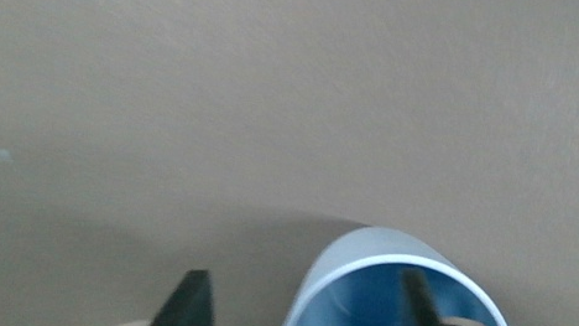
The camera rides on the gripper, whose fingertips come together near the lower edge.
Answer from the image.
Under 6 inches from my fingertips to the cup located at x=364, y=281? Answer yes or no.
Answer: Yes.
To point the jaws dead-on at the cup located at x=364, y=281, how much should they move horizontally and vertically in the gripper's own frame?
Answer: Right by 1.0 inches, down by 1.0 inches.
